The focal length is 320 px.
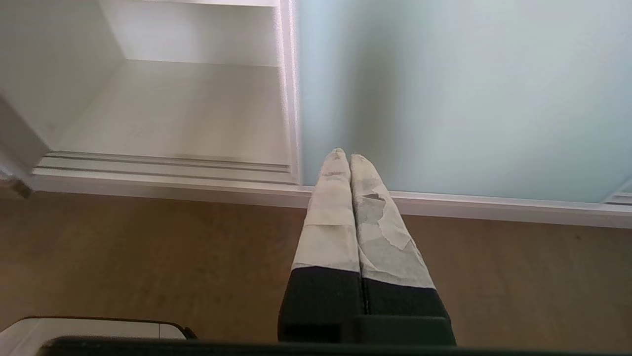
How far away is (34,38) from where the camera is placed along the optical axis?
86.8 cm

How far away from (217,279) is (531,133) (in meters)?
0.788

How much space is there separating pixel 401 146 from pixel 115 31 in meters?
1.140

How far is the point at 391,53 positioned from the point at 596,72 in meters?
0.355

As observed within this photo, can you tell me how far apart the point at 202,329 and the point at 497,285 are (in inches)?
28.53

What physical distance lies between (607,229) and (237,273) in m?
1.032

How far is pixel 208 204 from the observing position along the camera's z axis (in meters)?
0.924

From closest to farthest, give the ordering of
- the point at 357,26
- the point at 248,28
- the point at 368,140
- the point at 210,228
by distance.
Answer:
the point at 357,26 < the point at 368,140 < the point at 210,228 < the point at 248,28

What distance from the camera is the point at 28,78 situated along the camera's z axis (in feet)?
2.811

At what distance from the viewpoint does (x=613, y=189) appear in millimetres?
785

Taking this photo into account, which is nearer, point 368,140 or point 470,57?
point 470,57

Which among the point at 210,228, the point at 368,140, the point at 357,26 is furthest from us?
the point at 210,228

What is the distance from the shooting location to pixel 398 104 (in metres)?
0.625

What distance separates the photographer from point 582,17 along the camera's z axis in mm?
472

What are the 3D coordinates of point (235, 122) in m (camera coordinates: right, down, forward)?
(-0.265, -0.188, 1.030)

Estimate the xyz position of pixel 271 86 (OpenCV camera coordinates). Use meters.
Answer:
(-0.163, -0.336, 1.141)

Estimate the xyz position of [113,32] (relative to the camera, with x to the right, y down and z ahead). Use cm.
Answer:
(-75.3, -54.9, 116.5)

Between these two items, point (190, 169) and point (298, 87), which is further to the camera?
point (190, 169)

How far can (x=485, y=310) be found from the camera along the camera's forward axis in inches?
29.85

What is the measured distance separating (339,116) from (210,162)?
1.492 ft

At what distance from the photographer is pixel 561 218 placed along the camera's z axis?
2.887 ft

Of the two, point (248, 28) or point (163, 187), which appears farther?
point (248, 28)

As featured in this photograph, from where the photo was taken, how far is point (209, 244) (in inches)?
33.36
